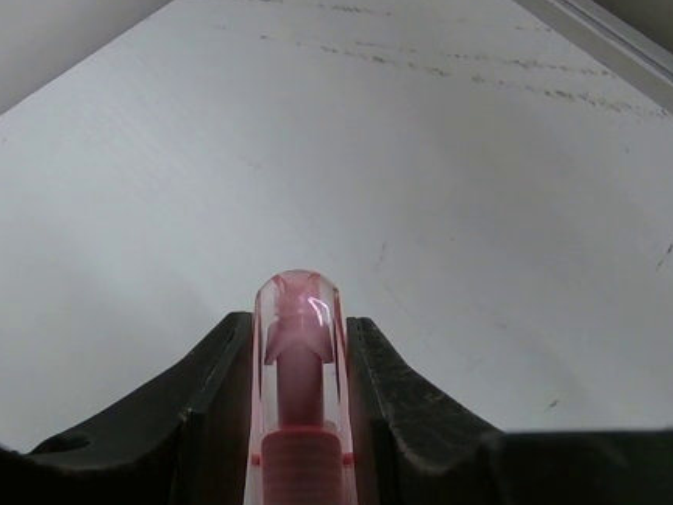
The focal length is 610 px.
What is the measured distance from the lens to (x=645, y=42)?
0.350m

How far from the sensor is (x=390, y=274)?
287 mm

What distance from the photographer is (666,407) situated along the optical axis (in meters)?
0.257

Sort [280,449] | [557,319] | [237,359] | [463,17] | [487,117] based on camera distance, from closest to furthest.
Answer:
[237,359] → [280,449] → [557,319] → [487,117] → [463,17]

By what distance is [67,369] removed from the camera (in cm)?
27.4

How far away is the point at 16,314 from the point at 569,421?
25.7 cm

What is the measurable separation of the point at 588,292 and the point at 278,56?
205 mm

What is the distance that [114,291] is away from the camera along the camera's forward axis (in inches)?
11.37

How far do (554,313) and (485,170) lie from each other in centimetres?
7.9

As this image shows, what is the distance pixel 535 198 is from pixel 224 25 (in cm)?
20.1

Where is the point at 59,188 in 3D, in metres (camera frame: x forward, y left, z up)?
(0.313, 0.144, 0.033)

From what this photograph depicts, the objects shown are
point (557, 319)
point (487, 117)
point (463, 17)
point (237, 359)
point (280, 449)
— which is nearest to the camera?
point (237, 359)

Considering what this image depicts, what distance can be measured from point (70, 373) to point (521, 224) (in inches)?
8.75

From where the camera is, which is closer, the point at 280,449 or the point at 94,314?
the point at 280,449

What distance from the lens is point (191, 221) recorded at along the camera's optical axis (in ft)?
0.992

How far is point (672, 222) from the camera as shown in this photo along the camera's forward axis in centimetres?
29.1

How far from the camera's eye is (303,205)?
0.303 metres

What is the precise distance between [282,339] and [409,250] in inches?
5.87

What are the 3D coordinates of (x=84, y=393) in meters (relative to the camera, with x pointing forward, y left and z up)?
(0.269, 0.113, -0.064)

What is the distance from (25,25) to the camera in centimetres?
32.8

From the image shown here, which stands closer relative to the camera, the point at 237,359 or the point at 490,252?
the point at 237,359

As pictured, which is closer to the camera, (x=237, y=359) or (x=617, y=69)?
(x=237, y=359)

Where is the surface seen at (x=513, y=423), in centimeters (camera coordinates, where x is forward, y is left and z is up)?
(25.7, -7.5, -7.3)
